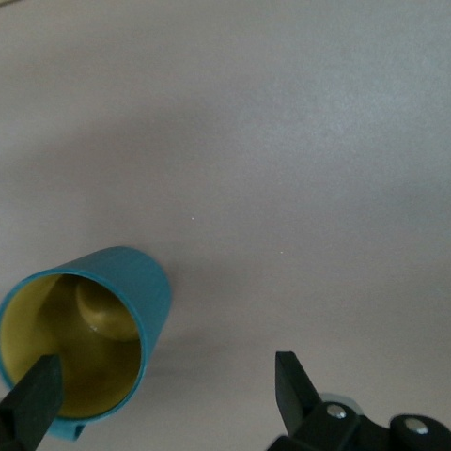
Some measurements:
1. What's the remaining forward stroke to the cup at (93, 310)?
9.8 centimeters.
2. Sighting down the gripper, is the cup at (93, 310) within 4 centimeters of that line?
No.
